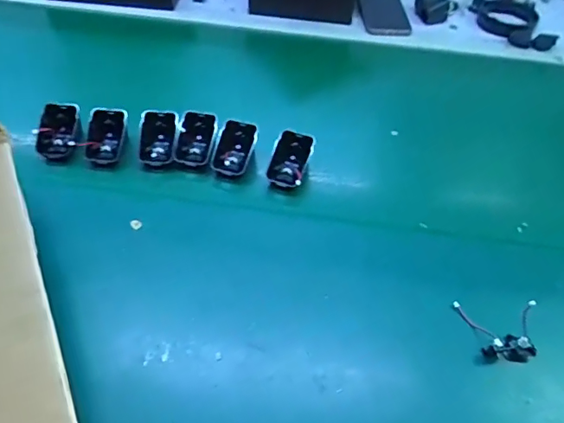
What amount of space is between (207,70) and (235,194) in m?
0.484

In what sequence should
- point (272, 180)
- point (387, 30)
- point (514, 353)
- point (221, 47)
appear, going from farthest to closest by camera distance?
1. point (221, 47)
2. point (387, 30)
3. point (272, 180)
4. point (514, 353)

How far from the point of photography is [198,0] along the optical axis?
0.870 metres

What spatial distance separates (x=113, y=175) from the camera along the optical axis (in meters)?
0.611

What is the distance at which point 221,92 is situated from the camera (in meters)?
1.023

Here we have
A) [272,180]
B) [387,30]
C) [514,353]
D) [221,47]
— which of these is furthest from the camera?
[221,47]

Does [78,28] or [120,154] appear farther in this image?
[78,28]

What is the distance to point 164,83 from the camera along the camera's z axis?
3.296 ft

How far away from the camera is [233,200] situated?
606 mm

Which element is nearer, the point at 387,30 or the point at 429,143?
the point at 387,30

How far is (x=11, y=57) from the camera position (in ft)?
2.883

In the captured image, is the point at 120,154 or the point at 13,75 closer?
the point at 120,154

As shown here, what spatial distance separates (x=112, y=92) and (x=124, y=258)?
1.612ft

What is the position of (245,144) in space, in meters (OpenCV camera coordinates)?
(-0.045, -0.082, 0.602)

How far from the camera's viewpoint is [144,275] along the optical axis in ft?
2.038

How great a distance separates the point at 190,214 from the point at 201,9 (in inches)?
16.92

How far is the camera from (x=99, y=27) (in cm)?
90.8

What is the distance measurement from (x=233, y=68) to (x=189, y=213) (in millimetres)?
483

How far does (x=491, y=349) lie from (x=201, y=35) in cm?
78.1

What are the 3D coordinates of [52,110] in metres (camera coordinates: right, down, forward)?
(-0.283, -0.125, 0.604)

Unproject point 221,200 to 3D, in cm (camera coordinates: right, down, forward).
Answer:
(-7.6, -1.4, 60.9)

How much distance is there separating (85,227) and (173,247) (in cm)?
11.5

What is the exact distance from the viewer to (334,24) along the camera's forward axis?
0.865m
